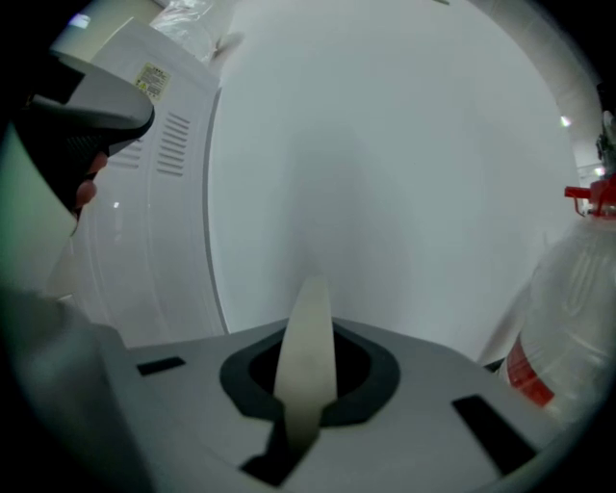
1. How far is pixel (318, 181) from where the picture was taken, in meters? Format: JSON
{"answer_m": 0.194}
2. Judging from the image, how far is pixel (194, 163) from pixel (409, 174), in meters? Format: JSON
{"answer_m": 0.364}
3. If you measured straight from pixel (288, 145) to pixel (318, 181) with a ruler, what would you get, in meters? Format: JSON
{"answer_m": 0.079}
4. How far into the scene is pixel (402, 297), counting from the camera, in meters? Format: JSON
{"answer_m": 0.185}
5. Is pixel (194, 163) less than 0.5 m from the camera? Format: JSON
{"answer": true}
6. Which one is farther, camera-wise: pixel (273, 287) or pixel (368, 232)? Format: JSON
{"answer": "pixel (273, 287)"}
